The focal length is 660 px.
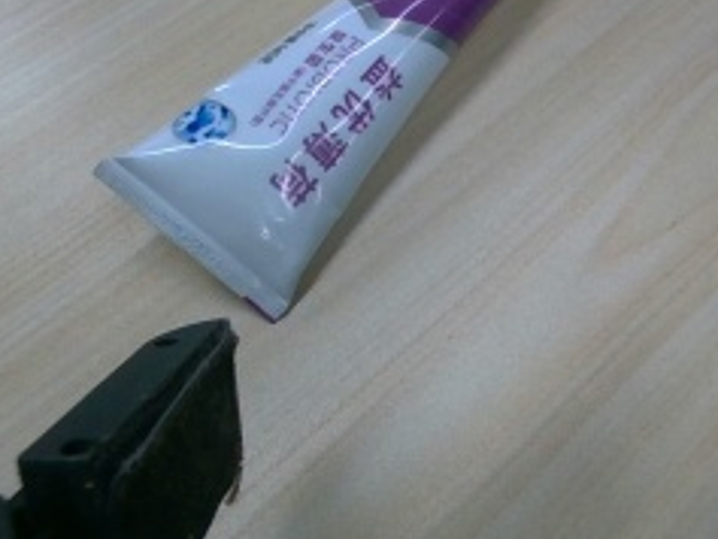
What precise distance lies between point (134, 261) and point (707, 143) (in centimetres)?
13.3

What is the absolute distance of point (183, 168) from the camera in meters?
0.138

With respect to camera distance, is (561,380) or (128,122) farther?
(128,122)

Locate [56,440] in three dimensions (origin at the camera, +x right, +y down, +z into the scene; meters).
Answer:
(-0.029, 0.017, 0.067)

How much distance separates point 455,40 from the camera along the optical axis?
152 millimetres

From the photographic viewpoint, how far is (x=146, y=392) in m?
0.075

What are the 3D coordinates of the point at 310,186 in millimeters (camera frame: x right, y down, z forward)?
(-9, -17, 138)

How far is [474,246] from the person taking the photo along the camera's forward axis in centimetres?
14.0

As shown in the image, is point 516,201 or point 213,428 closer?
point 213,428

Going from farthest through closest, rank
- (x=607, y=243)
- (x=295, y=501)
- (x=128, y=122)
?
(x=128, y=122), (x=607, y=243), (x=295, y=501)

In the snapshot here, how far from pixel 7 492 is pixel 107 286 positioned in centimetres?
4.4

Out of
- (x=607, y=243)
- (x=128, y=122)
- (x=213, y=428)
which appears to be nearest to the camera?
(x=213, y=428)

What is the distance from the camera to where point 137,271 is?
14.6 cm

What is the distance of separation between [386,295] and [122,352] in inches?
2.12

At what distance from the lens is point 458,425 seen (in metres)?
0.121

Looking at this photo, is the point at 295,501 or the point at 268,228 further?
the point at 268,228

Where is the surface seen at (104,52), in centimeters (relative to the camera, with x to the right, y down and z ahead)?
(-6.5, -5.6, 18.2)

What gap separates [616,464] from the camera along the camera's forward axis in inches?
4.46

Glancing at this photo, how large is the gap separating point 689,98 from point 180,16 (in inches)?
5.31

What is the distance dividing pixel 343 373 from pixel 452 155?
5.9 cm

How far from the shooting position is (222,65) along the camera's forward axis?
17.5 cm

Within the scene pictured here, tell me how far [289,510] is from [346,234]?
0.193 feet

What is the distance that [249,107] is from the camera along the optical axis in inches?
5.58
